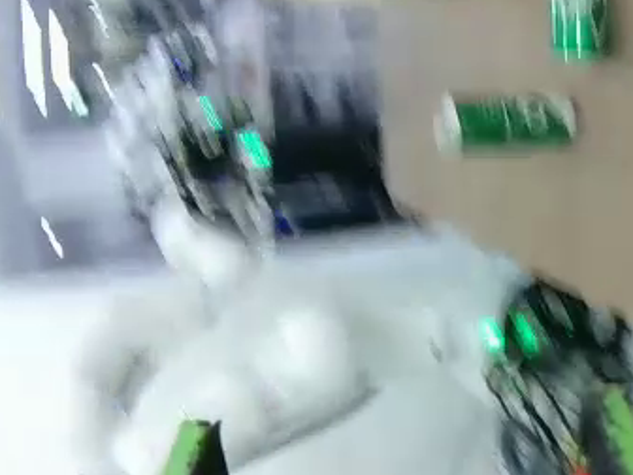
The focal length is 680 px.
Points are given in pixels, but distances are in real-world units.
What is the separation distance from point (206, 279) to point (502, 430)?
56.6cm

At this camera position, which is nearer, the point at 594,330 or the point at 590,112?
the point at 590,112

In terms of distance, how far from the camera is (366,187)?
11.945ft

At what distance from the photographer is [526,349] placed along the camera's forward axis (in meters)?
0.922

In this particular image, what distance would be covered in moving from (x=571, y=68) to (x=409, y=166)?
0.438 meters

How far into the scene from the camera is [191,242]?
1.128 meters

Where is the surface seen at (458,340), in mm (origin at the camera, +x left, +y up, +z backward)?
(-207, -152, -973)

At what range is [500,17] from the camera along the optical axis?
0.710 metres

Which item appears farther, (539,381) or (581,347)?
(539,381)

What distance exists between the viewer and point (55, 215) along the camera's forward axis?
4770mm

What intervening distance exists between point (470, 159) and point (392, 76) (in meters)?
0.261

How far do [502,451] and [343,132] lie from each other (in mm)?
2245

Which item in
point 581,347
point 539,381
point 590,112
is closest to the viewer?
point 590,112

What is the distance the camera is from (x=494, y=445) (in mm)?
1149

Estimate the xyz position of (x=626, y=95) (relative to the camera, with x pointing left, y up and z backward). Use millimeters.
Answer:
(-265, 124, -533)

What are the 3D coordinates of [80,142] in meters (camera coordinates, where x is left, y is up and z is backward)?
(1.735, 0.679, -4.724)

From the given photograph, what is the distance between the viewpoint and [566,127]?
602 millimetres

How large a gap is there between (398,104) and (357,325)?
13.52 inches

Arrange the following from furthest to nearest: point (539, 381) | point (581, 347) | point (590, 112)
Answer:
point (539, 381)
point (581, 347)
point (590, 112)

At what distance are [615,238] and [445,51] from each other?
38.4 cm

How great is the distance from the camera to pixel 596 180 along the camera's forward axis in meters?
0.592

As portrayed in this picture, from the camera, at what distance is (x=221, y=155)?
107.0 centimetres
